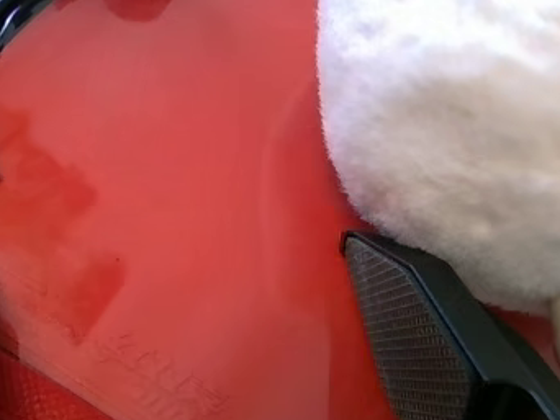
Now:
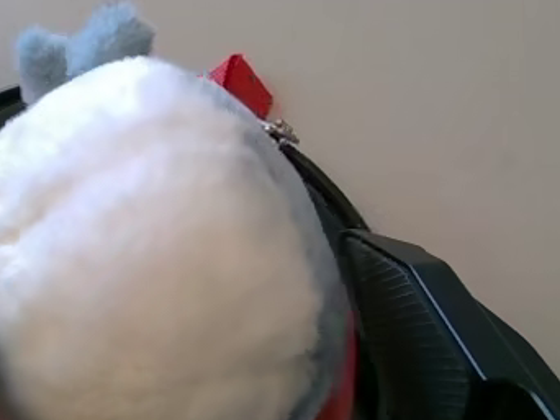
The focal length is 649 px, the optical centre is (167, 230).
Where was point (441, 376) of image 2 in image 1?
on the gripper
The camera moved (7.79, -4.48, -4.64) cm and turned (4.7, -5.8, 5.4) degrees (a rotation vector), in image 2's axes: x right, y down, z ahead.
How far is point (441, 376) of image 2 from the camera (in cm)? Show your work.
Same point in image 1: it moves with the camera, so can't triangulate
Estimated depth ≈ 9.3 cm
